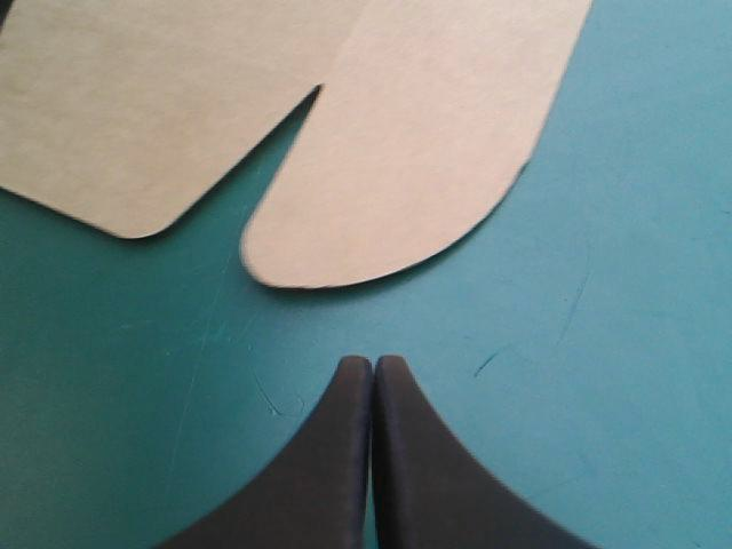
| pixel (149,517) depth (meters) | 0.194 |
| viewer distance to pixel (319,485) (meters) | 0.072 |
| pixel (458,468) observed depth (meters) | 0.078 |
| farther object (pixel (402,438) | pixel (342,374)) | pixel (342,374) |
